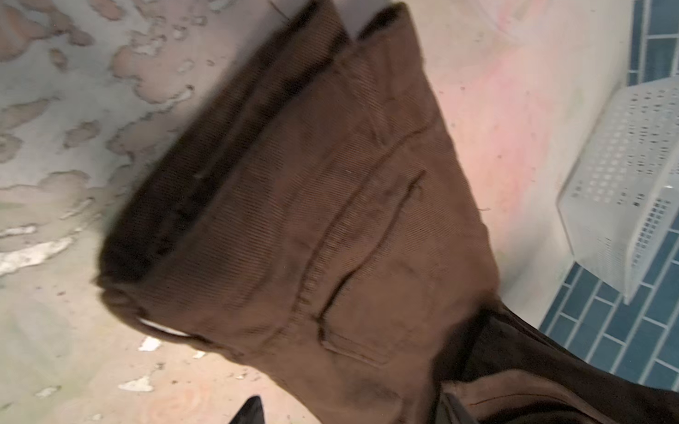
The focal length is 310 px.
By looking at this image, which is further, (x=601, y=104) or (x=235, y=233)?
(x=601, y=104)

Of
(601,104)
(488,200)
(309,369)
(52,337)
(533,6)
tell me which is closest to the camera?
(52,337)

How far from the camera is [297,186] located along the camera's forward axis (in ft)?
0.487

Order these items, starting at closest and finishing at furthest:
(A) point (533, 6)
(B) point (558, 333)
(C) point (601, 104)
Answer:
(A) point (533, 6) → (C) point (601, 104) → (B) point (558, 333)

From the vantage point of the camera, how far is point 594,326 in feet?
2.063

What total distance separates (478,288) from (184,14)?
0.301 metres

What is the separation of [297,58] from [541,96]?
0.313 metres

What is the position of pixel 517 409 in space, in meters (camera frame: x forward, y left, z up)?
(0.261, -0.158, -0.163)

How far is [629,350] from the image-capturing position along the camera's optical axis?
582 millimetres

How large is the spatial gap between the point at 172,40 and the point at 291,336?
0.472 ft

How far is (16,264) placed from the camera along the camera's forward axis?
0.121 meters

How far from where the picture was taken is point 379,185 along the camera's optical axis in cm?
17.2

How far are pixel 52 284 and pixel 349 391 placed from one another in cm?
18.2

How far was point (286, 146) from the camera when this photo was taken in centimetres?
14.3

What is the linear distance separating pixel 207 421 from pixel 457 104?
280mm

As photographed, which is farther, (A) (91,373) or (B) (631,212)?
(B) (631,212)

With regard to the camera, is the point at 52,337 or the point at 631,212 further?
the point at 631,212

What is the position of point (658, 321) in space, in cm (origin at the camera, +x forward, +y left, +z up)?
(57.4, -62.4, -19.9)

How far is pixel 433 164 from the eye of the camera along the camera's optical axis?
0.200 m

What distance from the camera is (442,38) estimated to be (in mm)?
219

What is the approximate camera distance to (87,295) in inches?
5.45

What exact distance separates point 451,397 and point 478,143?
9.94 inches

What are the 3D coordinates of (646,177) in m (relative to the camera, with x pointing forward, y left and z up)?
(0.371, -0.380, 0.039)
